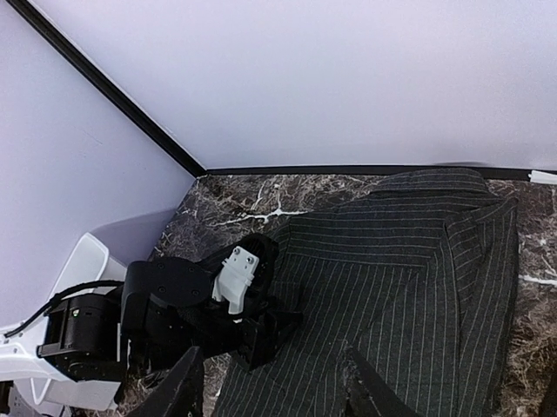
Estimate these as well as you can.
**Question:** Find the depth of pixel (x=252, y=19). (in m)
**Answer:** 0.337 meters, roughly.

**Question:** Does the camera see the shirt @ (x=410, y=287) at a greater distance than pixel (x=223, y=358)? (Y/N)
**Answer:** N

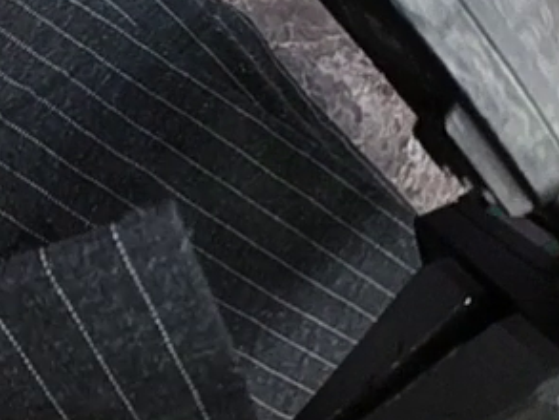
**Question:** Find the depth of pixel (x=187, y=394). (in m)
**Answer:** 0.108 meters, roughly.

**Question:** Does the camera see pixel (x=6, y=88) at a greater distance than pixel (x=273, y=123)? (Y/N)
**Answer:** N

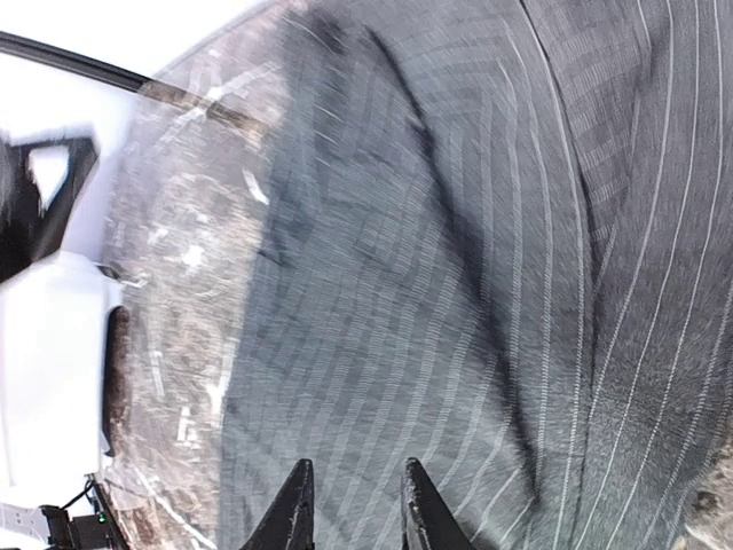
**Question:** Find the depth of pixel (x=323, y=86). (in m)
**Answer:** 0.227 meters, roughly.

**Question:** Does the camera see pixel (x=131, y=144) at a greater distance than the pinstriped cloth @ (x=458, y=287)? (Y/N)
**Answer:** Y

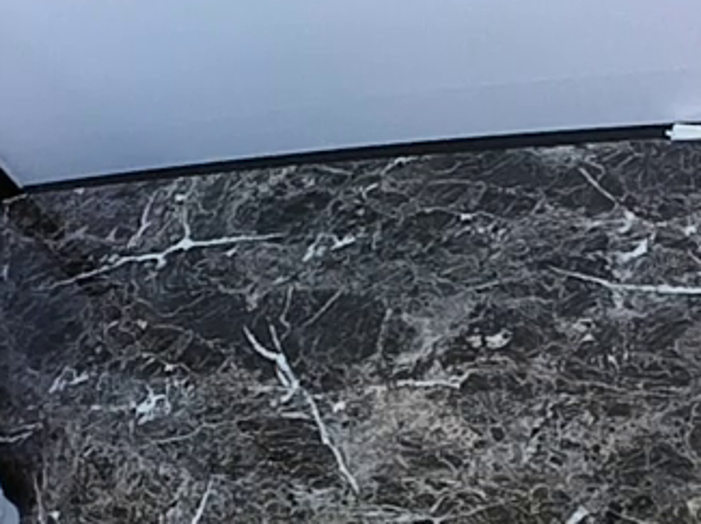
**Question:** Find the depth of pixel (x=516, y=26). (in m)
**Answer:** 0.506 meters, roughly.

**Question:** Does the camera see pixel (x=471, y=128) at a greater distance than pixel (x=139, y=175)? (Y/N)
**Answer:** N

